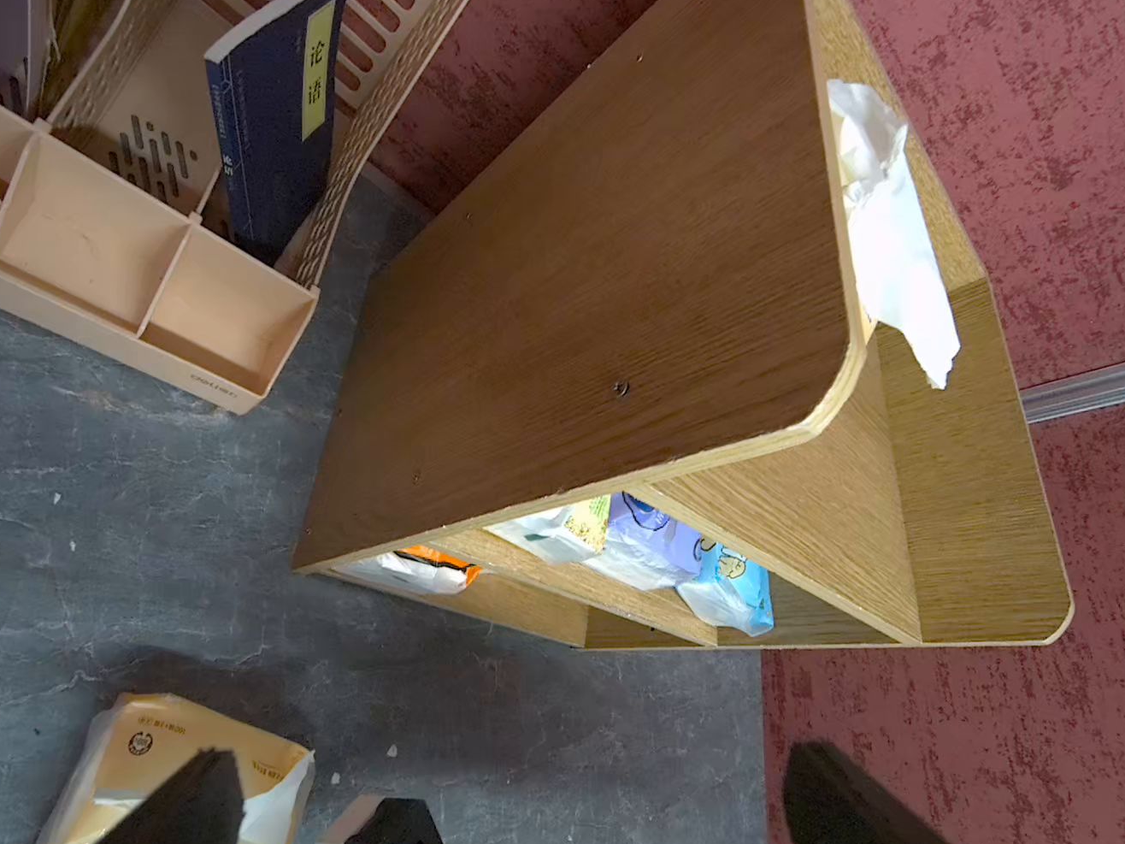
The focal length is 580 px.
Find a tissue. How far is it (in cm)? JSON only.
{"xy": [893, 262], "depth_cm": 28.5}
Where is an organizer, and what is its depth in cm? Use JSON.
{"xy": [61, 215], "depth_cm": 35.5}
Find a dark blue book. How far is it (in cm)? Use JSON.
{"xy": [273, 61], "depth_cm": 35.1}
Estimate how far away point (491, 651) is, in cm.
54.3
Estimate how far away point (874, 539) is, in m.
0.369
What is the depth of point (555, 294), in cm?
28.7
